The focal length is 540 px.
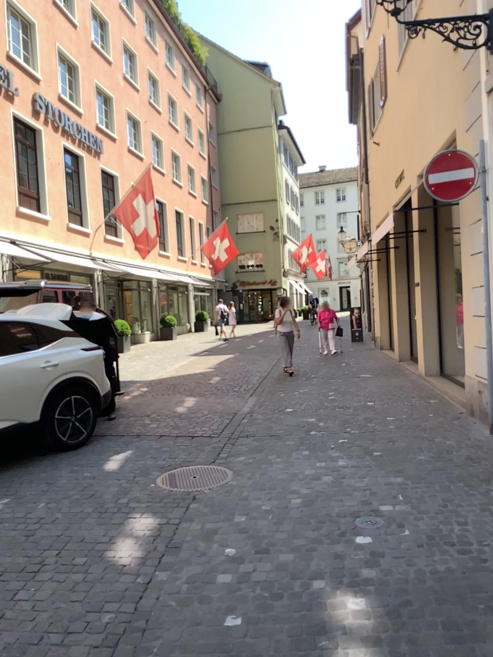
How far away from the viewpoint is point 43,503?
14.7 feet

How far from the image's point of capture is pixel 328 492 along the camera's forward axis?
14.3 feet

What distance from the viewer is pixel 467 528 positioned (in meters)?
3.52

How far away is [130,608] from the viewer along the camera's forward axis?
2877mm

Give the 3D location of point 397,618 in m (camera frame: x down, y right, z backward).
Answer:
(1.40, 0.72, -2.61)

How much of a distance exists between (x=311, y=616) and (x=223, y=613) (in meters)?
0.45

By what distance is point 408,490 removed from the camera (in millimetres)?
4266

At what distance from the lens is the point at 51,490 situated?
4.76 m

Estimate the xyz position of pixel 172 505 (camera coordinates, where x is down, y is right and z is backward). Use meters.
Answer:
(1.42, -0.60, -4.30)

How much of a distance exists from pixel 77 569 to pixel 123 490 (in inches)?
53.8

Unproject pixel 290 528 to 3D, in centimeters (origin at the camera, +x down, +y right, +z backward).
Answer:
(139, 29, -374)

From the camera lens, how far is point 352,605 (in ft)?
8.98

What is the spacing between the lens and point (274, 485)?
182 inches

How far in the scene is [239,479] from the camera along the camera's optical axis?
15.8ft
